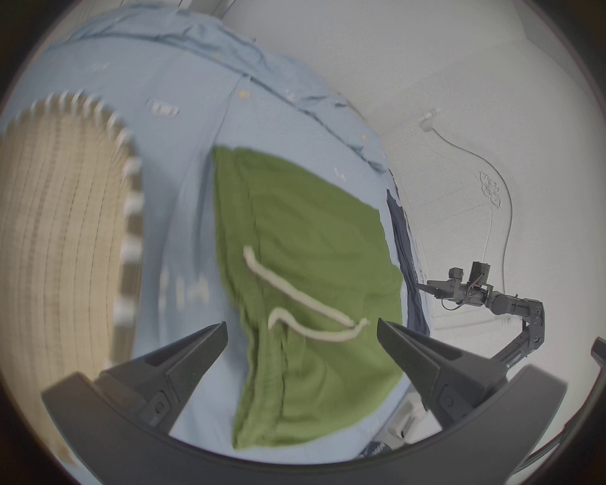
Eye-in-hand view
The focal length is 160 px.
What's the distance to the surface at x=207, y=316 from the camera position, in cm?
approx. 13.1 centimeters

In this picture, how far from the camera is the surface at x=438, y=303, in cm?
approx. 72.6 centimeters

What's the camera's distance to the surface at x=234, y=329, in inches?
approx. 5.7 inches

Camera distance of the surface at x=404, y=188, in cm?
approx. 96.8 centimeters

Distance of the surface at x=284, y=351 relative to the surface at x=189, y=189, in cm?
approx. 19.3 centimeters

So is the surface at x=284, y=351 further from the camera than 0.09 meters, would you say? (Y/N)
Y

